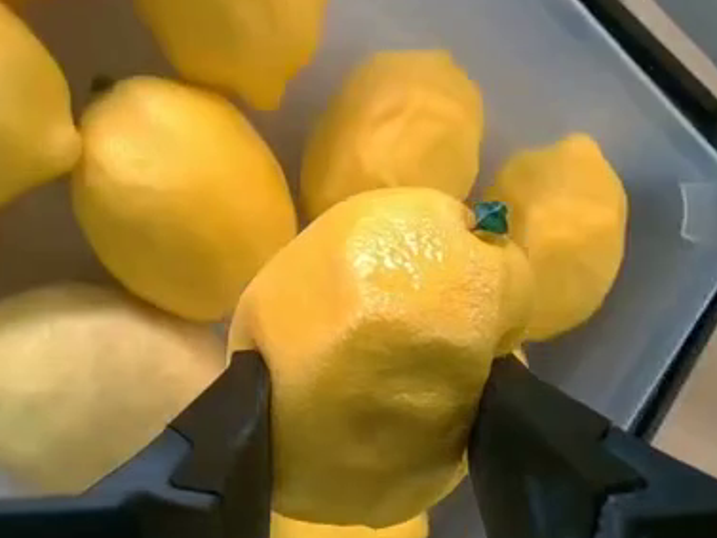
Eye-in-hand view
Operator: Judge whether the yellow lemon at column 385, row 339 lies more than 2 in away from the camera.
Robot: Yes.
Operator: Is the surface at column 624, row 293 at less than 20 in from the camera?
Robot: Yes.
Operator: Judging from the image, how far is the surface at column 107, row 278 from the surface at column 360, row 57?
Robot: 4.2 in.
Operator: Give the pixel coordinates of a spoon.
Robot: There isn't a spoon in this view.
